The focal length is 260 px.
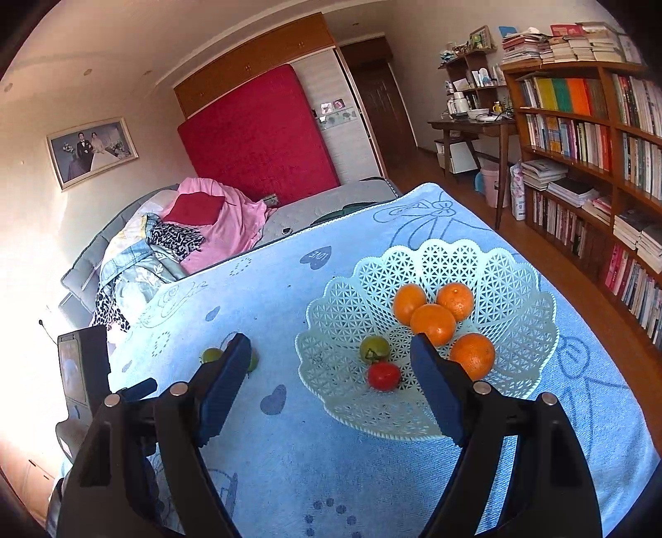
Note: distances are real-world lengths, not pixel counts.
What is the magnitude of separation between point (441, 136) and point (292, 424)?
404.4 centimetres

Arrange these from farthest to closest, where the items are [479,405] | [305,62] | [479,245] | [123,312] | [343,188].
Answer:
1. [305,62]
2. [343,188]
3. [123,312]
4. [479,245]
5. [479,405]

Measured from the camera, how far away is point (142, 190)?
6.751ft

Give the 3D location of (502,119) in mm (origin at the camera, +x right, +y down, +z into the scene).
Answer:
(1125, -983, 1135)

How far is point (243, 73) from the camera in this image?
2533 mm

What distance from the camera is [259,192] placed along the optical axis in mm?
3076

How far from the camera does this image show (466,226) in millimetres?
355

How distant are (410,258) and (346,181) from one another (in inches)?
126.37

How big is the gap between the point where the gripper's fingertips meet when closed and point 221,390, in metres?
0.06

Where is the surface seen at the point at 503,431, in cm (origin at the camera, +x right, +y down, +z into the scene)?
(5.2, 4.7, 5.0)

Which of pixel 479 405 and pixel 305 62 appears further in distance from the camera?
pixel 305 62

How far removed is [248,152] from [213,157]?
53.5 centimetres

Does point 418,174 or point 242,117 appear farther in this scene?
point 418,174

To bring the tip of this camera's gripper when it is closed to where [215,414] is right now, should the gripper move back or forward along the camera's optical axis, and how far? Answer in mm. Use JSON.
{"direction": "back", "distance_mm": 58}

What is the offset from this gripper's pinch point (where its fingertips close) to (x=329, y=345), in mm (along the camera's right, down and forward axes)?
(1, 31, 97)

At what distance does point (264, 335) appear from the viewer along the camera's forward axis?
33.0cm

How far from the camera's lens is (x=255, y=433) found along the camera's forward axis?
0.21m

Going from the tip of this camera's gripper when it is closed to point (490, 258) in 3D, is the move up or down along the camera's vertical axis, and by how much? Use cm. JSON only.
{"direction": "up", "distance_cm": 5.0}

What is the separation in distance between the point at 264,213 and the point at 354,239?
74.76 inches

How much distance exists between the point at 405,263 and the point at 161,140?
347.5cm

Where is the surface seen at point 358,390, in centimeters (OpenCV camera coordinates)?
(2.4, 9.6, 18.9)

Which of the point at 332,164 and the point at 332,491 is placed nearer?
the point at 332,491

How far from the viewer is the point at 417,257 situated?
0.27 meters

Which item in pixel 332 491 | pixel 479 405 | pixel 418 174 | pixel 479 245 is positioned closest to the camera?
pixel 479 405

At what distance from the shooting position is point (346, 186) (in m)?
2.18

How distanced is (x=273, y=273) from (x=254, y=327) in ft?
0.45

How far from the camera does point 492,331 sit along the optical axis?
193 millimetres
